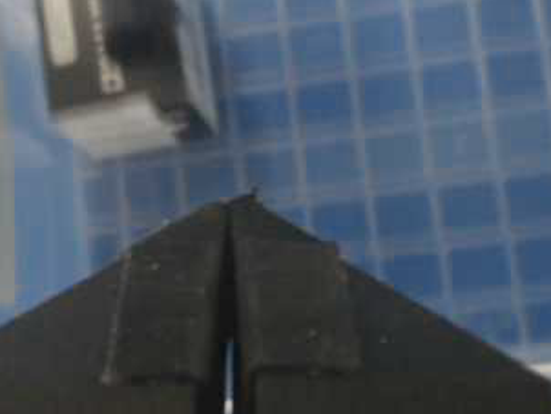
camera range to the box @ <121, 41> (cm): 38
